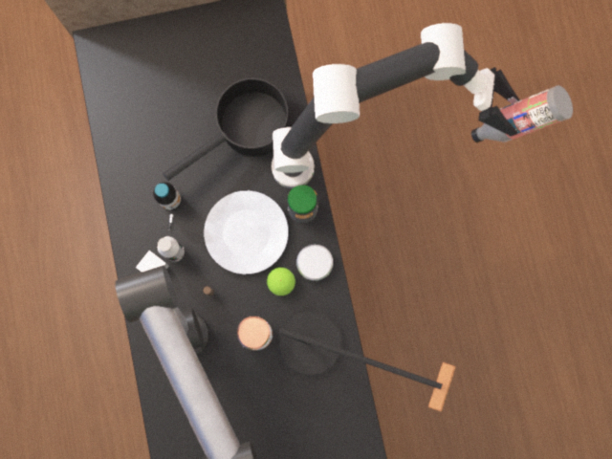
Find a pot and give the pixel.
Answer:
(243,121)

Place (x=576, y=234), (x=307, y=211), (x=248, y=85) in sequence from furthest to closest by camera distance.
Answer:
(x=576, y=234) > (x=248, y=85) > (x=307, y=211)

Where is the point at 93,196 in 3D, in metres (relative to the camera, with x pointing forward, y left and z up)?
(3.011, 0.756, 0.117)

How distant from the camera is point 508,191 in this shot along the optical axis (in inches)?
118.16

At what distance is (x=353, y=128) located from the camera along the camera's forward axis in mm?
3040

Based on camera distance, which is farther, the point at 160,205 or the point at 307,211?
the point at 160,205

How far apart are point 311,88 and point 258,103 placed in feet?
3.33

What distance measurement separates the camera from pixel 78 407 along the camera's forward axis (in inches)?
114.18

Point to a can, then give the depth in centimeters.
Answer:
(254, 333), 189.1 centimeters

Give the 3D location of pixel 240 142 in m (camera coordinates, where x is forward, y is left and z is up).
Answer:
(2.066, 0.160, 0.213)

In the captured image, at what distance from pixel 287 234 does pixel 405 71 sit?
61.6 cm

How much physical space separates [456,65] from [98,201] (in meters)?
1.78

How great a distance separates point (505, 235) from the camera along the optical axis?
2978 millimetres

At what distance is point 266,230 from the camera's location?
203.3 cm

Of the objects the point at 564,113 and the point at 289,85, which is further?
the point at 289,85

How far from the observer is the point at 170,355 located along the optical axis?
63.66 inches

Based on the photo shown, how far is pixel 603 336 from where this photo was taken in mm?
2922

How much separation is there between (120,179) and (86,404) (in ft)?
3.77

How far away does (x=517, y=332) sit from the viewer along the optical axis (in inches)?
115.22
